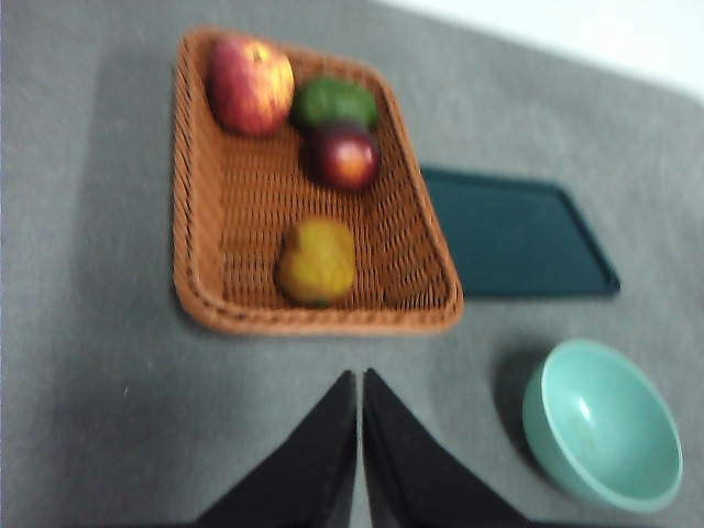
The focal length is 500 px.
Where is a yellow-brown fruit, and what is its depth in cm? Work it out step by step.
Position in the image: (316, 261)
Edge pixels: (316, 217), (316, 305)
Size in pixels = 305 - 217 = 88 px
Actual size ≈ 6.4 cm
Distance from the camera = focal length * actual size / size in pixels = 500 * 6.4 / 88 = 36.4 cm
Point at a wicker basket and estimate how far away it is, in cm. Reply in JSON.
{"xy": [209, 220], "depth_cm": 35.0}
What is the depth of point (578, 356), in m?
0.405
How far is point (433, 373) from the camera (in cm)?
38.9
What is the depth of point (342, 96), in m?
0.443
